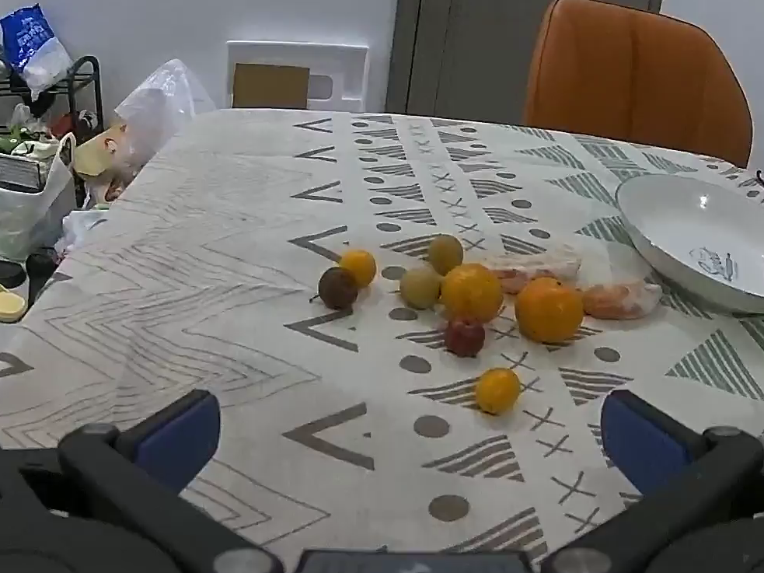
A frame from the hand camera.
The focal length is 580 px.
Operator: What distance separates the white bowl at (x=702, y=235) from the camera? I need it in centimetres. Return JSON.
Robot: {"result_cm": 51.0}
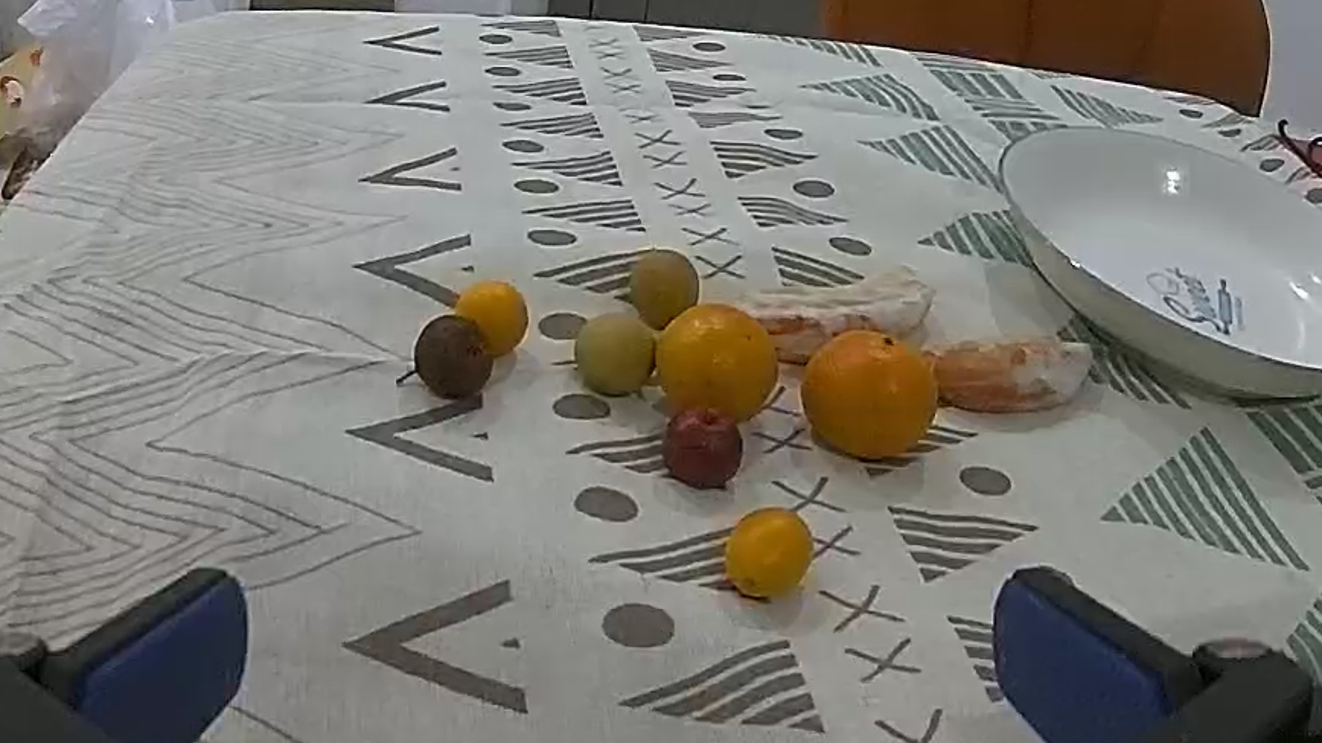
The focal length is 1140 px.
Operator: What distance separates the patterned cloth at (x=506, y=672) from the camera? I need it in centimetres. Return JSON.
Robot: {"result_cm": 26.8}
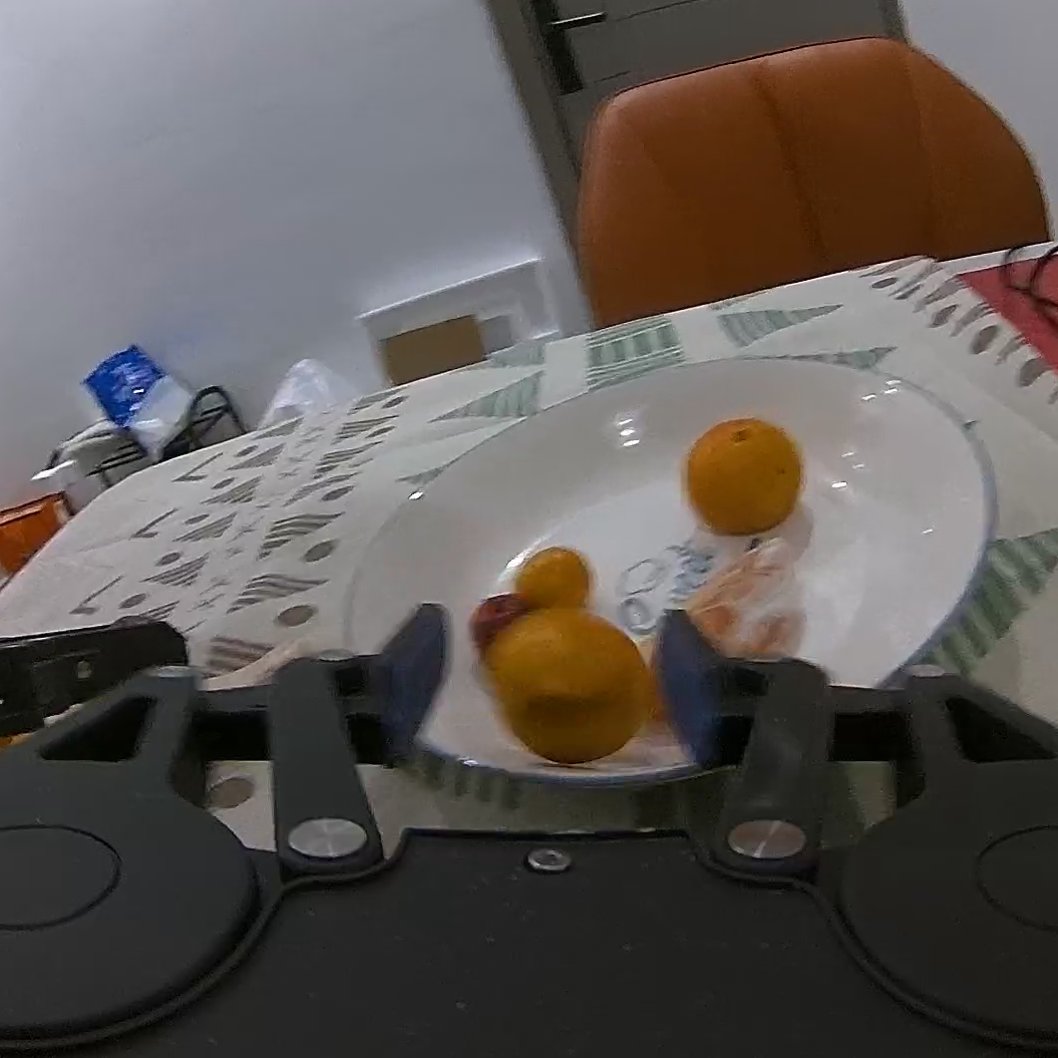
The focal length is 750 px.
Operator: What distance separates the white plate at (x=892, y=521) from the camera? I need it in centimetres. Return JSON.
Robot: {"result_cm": 22.1}
